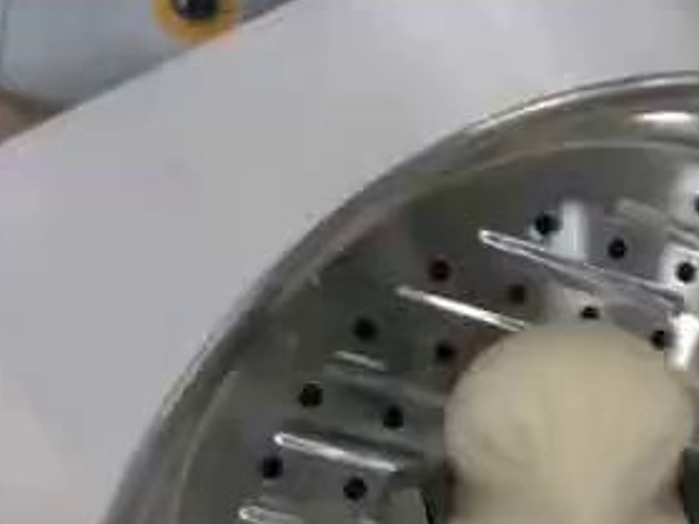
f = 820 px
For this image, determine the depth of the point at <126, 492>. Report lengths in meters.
0.172 m.

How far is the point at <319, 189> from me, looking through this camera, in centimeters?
39.8 cm.

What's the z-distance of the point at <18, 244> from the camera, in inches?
15.5 in.

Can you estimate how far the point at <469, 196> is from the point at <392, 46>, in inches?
7.1 in.

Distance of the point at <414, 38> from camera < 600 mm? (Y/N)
Y.

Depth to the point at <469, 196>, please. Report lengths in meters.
0.243 m.

